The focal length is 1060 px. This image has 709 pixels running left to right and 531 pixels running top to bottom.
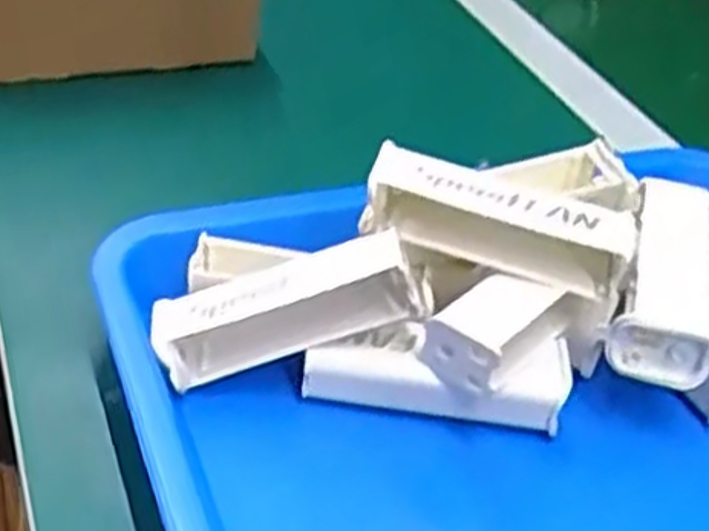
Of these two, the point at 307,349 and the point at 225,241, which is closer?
the point at 307,349

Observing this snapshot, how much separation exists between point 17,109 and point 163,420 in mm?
293

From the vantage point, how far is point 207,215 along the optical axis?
0.46m

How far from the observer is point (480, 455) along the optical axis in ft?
1.39

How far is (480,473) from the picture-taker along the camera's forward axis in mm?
423

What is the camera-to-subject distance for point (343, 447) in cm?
42.3

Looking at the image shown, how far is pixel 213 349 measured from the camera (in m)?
0.41

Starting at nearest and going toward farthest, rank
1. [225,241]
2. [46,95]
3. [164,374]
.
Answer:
1. [164,374]
2. [225,241]
3. [46,95]

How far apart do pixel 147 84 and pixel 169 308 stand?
0.26 m

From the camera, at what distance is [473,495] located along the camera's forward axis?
426 millimetres

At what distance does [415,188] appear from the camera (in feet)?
1.35

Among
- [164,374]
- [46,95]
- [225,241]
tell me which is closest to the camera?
[164,374]

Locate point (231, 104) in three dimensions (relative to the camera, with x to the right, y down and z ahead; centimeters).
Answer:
(-7.9, -10.4, 67.8)

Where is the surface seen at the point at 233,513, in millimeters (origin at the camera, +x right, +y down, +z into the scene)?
(-49, 101, 434)

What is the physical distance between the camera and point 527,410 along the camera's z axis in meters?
0.41

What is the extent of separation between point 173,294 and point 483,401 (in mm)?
130

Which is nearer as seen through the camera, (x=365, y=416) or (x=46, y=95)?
(x=365, y=416)

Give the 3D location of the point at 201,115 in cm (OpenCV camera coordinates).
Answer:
(-9.9, -9.7, 67.7)

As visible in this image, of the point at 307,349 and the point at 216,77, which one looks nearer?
the point at 307,349

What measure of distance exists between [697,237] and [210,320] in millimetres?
205

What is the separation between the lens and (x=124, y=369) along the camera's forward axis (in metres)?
0.41

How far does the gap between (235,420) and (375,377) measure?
2.33 inches

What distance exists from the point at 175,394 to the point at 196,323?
0.03m
